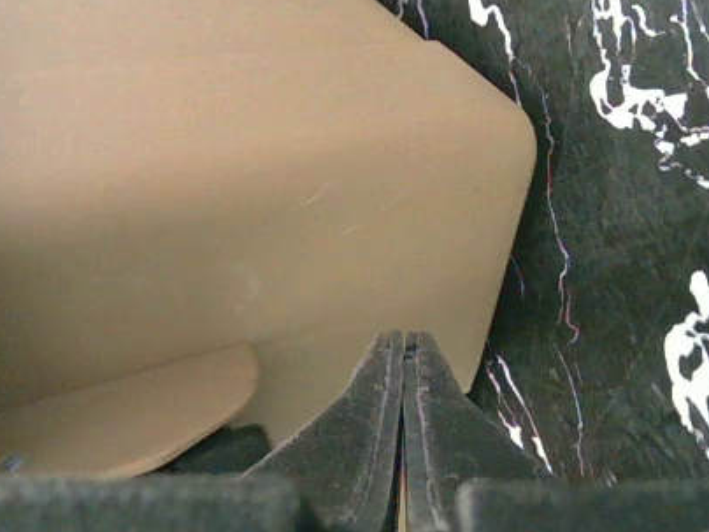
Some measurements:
Give the depth of the spot at pixel x=406, y=190 relative to the camera.
Answer: Measured from the camera, the spot at pixel x=406, y=190 is 7.6 inches away.
Does the spot at pixel x=336, y=452 appear deeper in the image than the spot at pixel x=536, y=176? True or false?
Answer: false
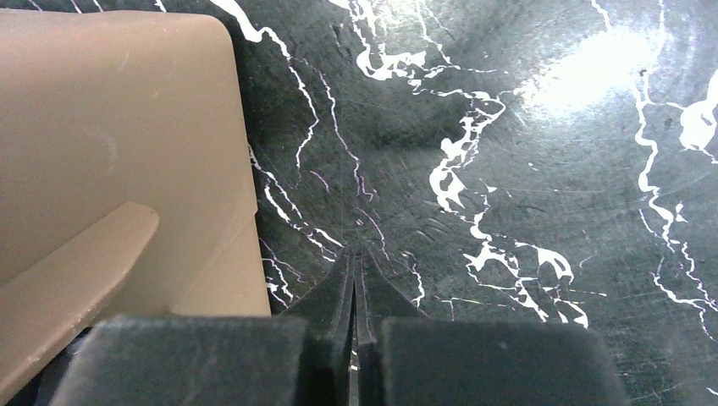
Give the depth of the spot at pixel x=452, y=244 relative to the camera.
Answer: Measured from the camera, the spot at pixel x=452, y=244 is 8.4 inches away.
